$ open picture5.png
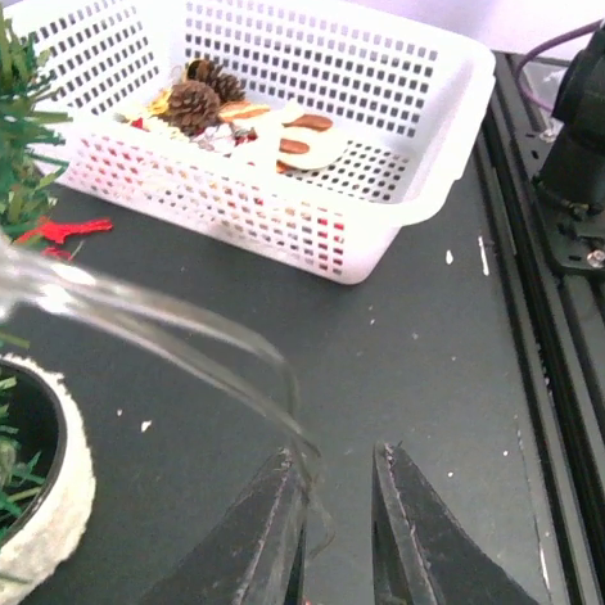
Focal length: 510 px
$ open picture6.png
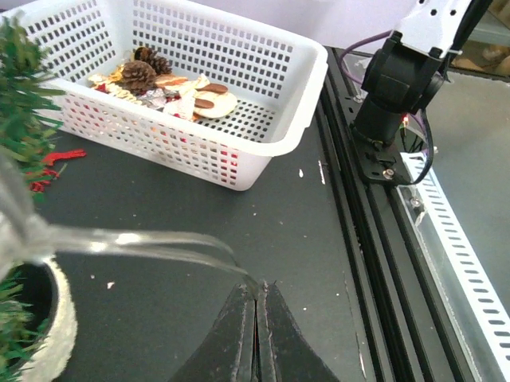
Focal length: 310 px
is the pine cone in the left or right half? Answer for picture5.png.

left

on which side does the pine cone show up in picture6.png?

left

